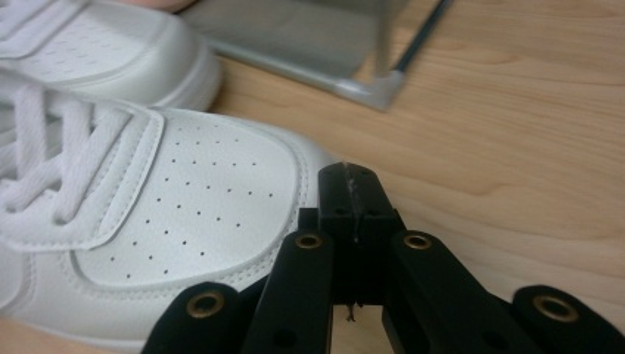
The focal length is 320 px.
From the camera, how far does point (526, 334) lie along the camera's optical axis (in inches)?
1.93

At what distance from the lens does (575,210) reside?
5.91 inches

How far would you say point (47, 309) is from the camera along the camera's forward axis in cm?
10.0

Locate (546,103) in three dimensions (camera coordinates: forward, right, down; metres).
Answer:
(0.183, 0.135, -0.042)

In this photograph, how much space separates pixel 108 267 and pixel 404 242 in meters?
0.090

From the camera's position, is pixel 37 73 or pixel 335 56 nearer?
pixel 37 73

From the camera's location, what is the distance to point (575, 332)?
0.051 m

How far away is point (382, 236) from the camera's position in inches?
3.17

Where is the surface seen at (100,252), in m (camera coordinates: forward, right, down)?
(0.103, -0.068, 0.024)

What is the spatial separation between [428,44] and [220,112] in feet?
0.491

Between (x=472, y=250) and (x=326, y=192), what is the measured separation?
9.3cm

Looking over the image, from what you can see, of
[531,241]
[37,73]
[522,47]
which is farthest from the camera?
[522,47]

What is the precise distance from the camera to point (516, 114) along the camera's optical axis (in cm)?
18.1

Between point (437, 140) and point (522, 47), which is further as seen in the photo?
point (522, 47)

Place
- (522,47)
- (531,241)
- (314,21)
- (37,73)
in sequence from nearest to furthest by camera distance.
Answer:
1. (531,241)
2. (37,73)
3. (522,47)
4. (314,21)

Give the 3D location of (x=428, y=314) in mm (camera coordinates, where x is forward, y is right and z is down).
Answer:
(56, 21, 24)

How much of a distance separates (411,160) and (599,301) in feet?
0.323

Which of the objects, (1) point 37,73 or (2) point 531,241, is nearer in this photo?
(2) point 531,241

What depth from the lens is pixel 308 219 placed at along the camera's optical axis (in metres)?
0.094

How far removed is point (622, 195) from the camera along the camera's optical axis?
15.1cm

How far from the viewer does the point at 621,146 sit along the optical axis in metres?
0.163

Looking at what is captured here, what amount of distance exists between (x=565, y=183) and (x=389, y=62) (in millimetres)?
122

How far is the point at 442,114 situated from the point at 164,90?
0.159m
